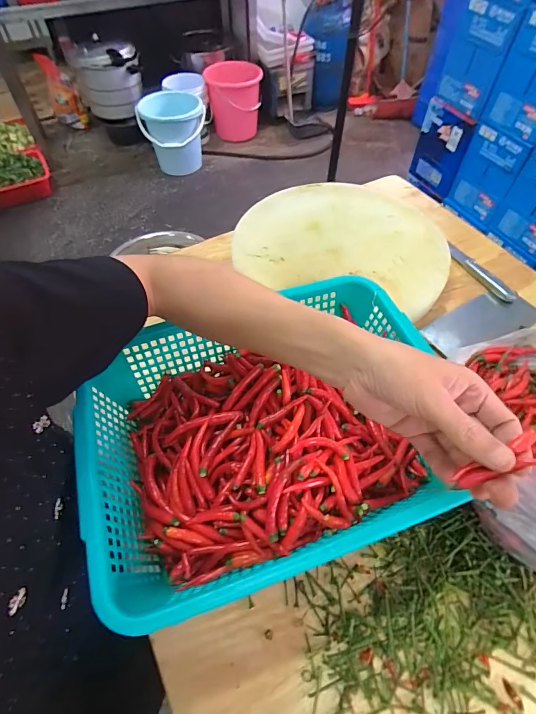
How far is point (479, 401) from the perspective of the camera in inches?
11.11

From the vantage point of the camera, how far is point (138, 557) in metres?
0.37

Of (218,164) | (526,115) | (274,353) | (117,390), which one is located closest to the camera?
(274,353)

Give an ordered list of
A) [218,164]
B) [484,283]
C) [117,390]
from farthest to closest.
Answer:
[218,164], [484,283], [117,390]

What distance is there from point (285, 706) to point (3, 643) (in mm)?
254

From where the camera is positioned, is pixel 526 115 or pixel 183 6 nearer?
pixel 526 115

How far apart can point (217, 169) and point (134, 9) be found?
83.7cm

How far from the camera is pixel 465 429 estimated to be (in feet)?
0.83

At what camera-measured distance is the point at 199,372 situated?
0.49 meters

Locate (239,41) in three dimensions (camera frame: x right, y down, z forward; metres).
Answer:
(-0.176, -1.925, 2.254)

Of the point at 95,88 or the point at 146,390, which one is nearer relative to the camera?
the point at 146,390

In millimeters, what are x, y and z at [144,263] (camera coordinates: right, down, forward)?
(-124, -94, 371)

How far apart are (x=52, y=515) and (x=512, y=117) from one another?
157.5 centimetres

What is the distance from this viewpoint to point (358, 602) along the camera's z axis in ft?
1.26

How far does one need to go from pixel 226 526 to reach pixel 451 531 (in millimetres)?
252

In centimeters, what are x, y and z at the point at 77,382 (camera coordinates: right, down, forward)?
(-18.0, 2.4, 34.9)

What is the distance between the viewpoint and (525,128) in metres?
1.16

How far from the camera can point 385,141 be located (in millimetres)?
2270

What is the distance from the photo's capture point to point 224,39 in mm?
2257

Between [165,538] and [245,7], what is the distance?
275.1 cm

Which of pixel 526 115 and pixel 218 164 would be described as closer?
pixel 526 115

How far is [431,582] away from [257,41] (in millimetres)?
2824

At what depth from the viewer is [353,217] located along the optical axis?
68.6 cm
